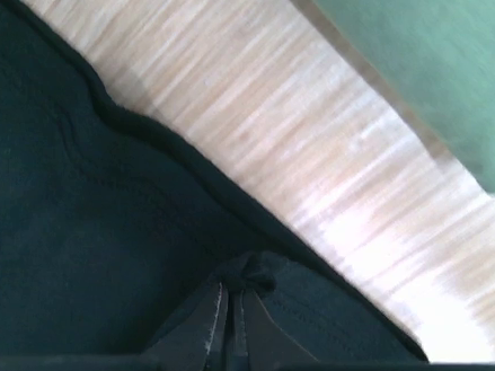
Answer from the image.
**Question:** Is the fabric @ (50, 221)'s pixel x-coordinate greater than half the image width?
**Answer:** No

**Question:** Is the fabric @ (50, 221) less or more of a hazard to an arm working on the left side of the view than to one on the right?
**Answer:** More

